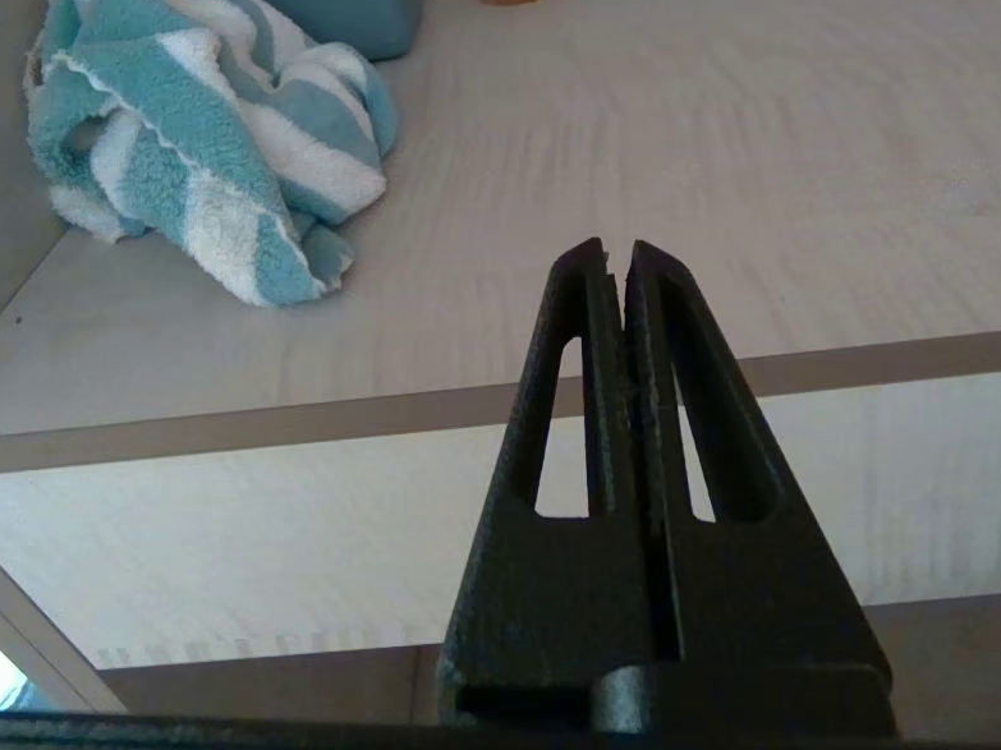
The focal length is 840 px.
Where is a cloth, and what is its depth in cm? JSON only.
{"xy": [212, 125], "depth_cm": 33.9}
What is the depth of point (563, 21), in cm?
56.7
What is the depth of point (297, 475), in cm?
30.8
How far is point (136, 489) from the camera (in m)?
0.31
